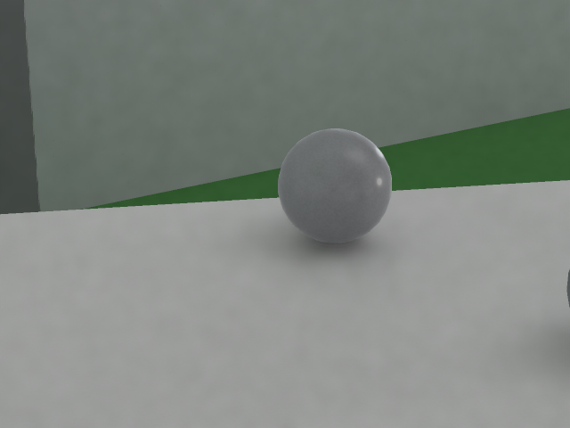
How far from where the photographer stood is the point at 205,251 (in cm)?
48.2

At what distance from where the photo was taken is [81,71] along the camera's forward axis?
4028 mm

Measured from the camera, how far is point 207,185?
4383mm

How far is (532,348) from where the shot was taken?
0.416 m

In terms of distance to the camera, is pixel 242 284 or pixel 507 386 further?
pixel 242 284

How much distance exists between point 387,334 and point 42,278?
0.127m

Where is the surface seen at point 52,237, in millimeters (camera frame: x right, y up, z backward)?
(-89, -9, -493)

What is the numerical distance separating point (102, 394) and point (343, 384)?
7.3cm

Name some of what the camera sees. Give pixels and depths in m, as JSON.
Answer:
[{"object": "ball", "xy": [335, 185], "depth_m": 0.464}]

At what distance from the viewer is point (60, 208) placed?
13.640 feet

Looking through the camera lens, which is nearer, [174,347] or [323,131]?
[174,347]

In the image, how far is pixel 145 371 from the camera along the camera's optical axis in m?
0.402

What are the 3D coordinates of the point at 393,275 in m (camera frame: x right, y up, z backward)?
(0.039, -0.022, -0.464)

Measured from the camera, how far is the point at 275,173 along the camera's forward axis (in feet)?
14.731

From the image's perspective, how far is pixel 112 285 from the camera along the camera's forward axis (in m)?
0.456

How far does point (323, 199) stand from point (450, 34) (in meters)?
4.334

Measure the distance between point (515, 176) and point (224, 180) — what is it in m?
1.000

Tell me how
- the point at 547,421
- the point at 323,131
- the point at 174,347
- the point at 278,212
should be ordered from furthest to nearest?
1. the point at 278,212
2. the point at 323,131
3. the point at 174,347
4. the point at 547,421
